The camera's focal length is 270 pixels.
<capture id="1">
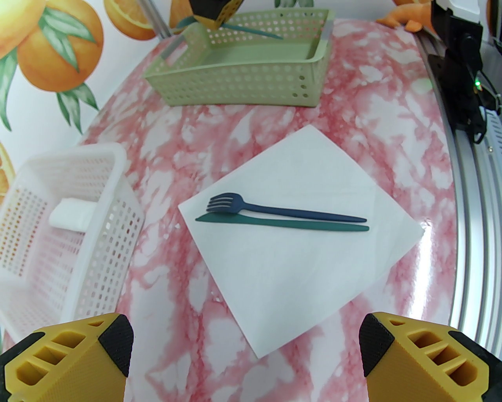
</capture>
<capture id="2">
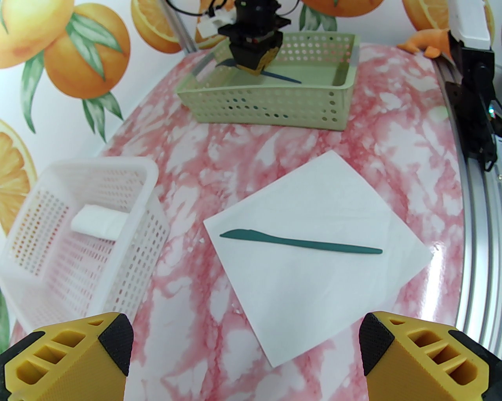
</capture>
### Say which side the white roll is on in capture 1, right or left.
left

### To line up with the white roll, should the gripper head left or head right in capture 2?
left

